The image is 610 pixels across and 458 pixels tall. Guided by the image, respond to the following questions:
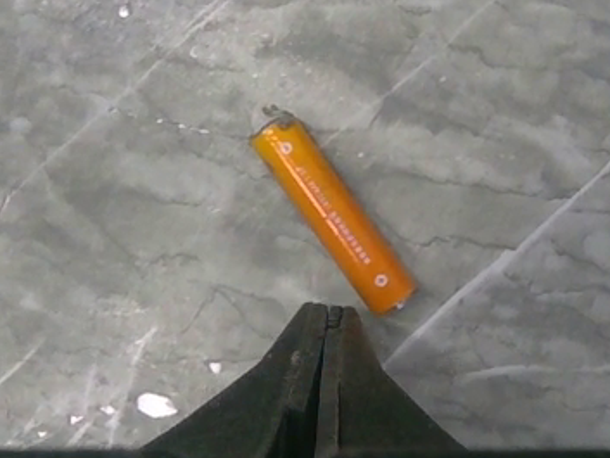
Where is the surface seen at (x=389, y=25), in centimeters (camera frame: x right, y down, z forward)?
(1.7, -4.1, 14.9)

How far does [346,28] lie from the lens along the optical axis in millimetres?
150

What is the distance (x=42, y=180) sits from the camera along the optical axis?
0.161m

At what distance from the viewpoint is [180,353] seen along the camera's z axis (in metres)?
0.159

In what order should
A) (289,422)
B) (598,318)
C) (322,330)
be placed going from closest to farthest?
1. (289,422)
2. (322,330)
3. (598,318)

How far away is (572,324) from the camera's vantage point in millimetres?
148

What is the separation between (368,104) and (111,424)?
8.7 cm

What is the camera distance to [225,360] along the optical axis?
0.158 m

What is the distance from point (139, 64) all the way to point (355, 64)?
0.045m

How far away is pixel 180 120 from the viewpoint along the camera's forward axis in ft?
0.512

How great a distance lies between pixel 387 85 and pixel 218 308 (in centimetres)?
5.7

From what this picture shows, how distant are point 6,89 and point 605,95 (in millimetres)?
123

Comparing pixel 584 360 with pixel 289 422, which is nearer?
pixel 289 422

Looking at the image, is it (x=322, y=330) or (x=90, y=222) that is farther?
(x=90, y=222)

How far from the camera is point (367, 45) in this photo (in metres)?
0.150

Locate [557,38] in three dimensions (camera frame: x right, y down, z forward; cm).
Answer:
(5.0, -3.8, 14.4)

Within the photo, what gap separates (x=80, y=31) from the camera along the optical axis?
15.8 cm

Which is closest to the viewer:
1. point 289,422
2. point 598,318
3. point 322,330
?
point 289,422

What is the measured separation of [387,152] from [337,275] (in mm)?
27

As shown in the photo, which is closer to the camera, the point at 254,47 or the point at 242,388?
the point at 242,388

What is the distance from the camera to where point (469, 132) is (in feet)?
0.486

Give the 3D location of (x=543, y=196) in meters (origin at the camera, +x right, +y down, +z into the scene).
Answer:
(0.048, -0.007, 0.147)

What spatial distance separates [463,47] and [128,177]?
73 mm
